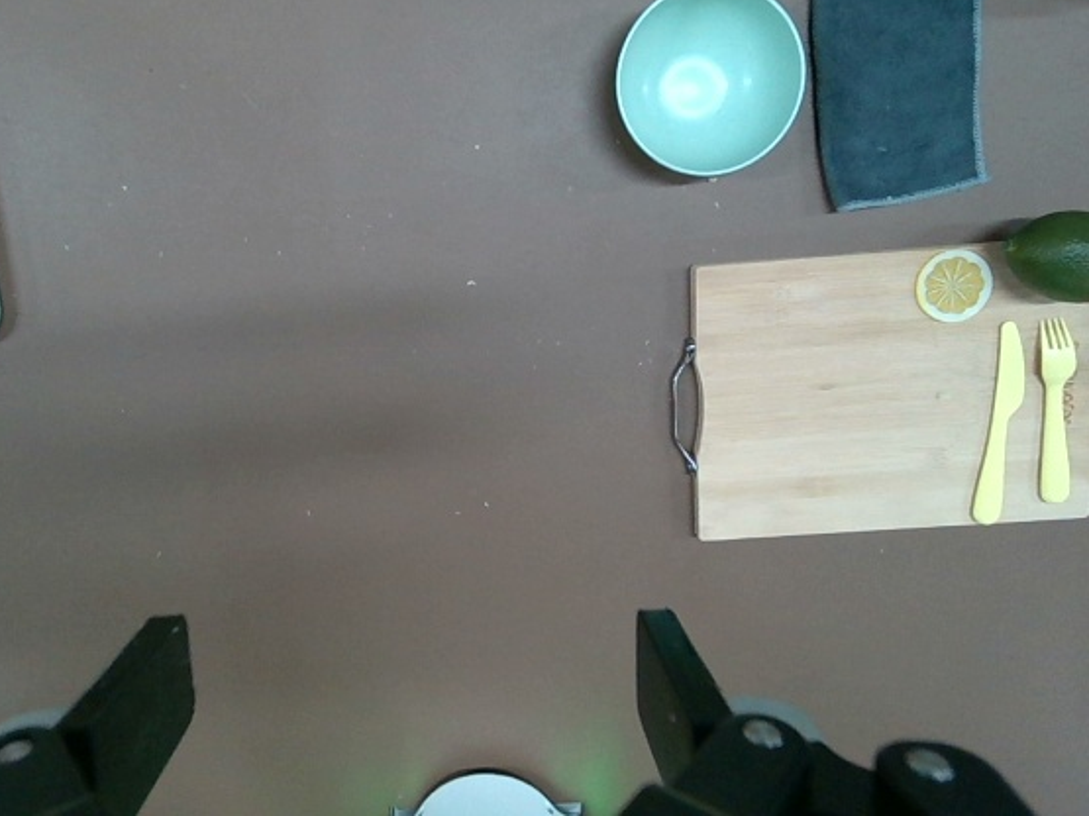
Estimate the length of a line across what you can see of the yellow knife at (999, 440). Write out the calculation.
Real span ~ 16.7 cm
Endpoints: (986, 524), (1017, 329)
Span in the image = sqrt((1017 - 986)**2 + (524 - 329)**2) = 197 px
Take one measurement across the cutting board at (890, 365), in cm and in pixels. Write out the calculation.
Real span ~ 23.4 cm
Endpoints: (887, 254), (895, 528)
Span in the image = sqrt((895 - 887)**2 + (528 - 254)**2) = 274 px
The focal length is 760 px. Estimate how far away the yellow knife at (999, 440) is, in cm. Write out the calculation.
Depth = focal length * real span / span in the image = 760 * 16.7 / 197 = 64.4 cm
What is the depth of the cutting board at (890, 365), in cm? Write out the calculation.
Depth = focal length * real span / span in the image = 760 * 23.4 / 274 = 64.9 cm
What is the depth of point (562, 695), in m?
0.696
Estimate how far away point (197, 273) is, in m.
0.629
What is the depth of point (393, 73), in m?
0.592
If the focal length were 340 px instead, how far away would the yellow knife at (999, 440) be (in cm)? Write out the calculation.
Depth = focal length * real span / span in the image = 340 * 16.7 / 197 = 28.8 cm
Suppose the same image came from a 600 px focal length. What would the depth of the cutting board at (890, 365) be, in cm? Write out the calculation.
Depth = focal length * real span / span in the image = 600 * 23.4 / 274 = 51.2 cm
